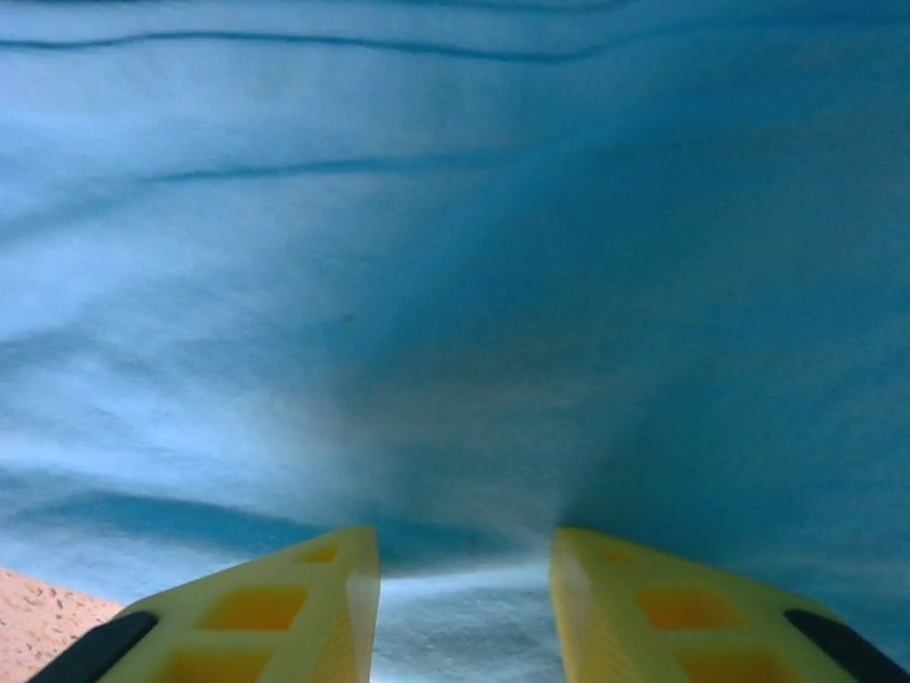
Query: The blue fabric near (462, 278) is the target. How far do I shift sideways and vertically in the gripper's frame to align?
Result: It's 0.1 centimetres left and 4.5 centimetres up.
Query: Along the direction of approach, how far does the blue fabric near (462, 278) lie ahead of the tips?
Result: Around 1.1 centimetres to go.
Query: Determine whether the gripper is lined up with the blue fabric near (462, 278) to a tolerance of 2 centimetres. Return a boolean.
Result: False
